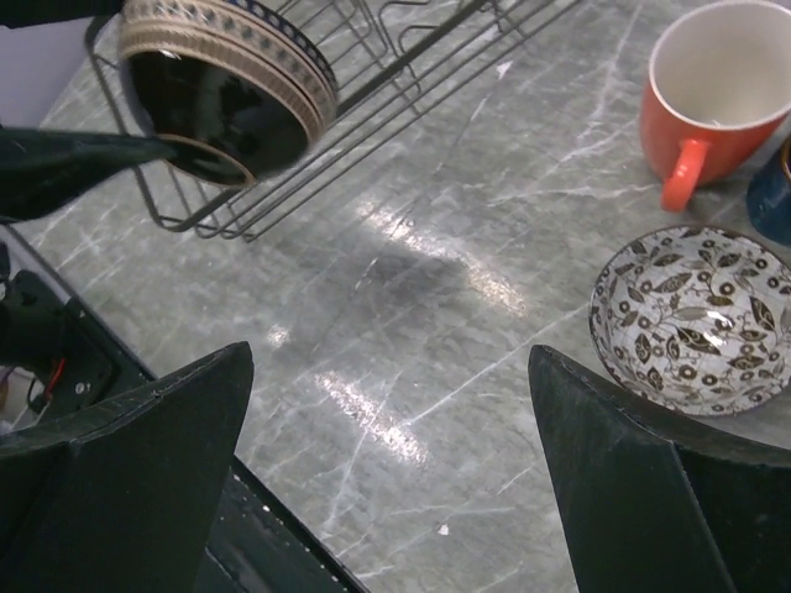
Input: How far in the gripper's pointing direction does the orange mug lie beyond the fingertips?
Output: 23.5 cm in the pointing direction.
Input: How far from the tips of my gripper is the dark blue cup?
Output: The fingertips are 28.0 cm from the dark blue cup.
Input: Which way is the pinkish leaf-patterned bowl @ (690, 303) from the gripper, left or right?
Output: The pinkish leaf-patterned bowl? right.
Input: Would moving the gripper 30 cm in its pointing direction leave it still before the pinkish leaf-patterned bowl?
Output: no
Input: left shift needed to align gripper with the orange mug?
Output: no
